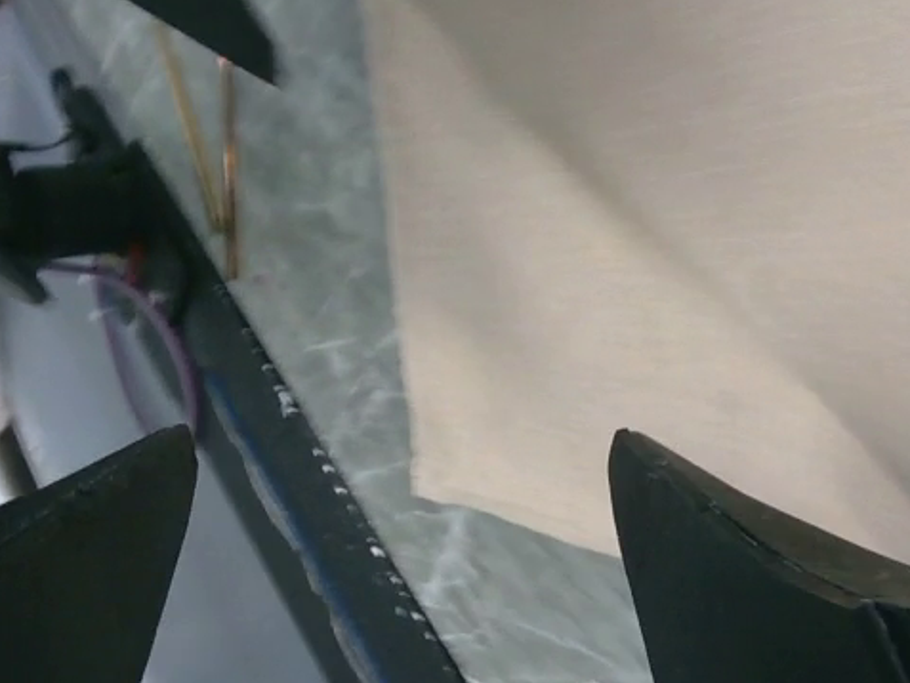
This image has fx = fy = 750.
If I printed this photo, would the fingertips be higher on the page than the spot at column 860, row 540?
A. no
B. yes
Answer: B. yes
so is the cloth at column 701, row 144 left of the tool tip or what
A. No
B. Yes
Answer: A. No
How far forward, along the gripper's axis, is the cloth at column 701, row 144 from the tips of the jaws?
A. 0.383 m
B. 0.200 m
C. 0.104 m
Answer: C. 0.104 m
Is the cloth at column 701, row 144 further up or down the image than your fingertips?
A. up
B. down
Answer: A. up
